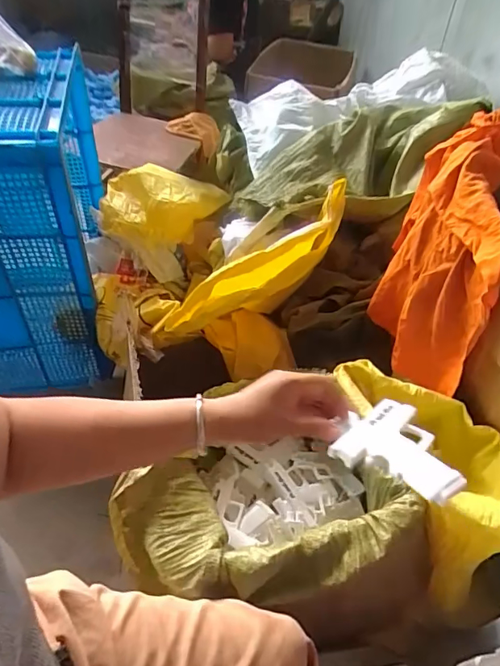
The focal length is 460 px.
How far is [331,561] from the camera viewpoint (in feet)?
2.09

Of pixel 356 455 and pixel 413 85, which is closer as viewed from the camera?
pixel 356 455

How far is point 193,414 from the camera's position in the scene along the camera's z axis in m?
0.44

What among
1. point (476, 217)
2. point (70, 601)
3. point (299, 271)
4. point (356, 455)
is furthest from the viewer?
point (299, 271)

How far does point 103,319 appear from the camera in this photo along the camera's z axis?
43.78 inches

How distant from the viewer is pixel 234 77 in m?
2.10

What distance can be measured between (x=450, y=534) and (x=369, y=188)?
888 millimetres

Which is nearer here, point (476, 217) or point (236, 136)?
point (476, 217)

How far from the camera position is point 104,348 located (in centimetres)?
115.4

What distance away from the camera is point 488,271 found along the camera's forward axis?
68.7 cm

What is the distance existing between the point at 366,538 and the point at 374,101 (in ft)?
4.42

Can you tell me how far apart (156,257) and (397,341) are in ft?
2.01

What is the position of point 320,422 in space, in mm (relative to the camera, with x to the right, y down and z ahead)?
(69, 88, 452)

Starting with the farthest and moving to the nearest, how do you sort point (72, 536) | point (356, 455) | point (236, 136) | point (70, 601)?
point (236, 136), point (72, 536), point (70, 601), point (356, 455)

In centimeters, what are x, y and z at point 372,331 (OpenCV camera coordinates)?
(28.6, -0.3, 108.3)

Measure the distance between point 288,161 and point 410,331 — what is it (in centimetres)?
59.4

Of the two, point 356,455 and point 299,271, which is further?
point 299,271

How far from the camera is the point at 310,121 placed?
131.1 cm

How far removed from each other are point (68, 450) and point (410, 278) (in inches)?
28.83

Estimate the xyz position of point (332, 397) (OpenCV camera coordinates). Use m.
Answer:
(0.085, 0.066, 0.474)

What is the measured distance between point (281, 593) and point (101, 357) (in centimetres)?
74.8

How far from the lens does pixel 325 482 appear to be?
35.64 inches

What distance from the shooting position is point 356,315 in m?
1.07
